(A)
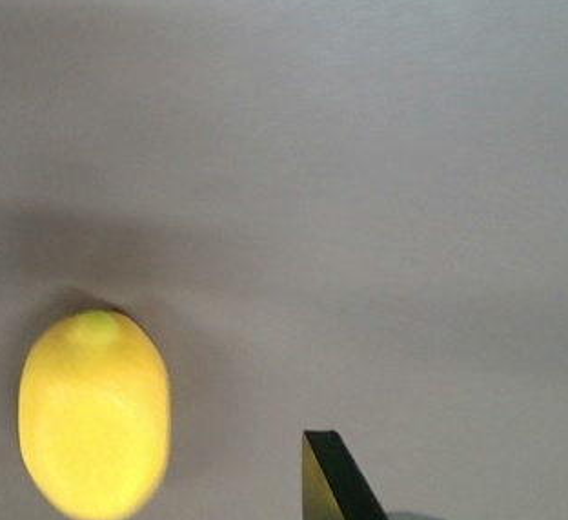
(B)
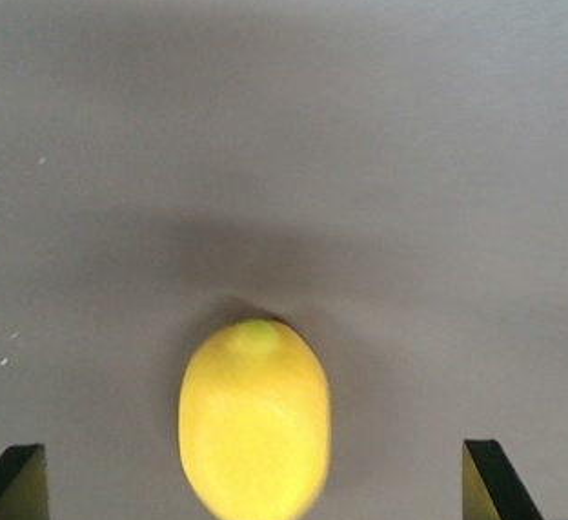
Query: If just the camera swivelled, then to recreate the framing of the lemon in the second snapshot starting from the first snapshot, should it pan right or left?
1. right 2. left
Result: 2
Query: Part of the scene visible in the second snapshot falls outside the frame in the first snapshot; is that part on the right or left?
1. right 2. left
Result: 2
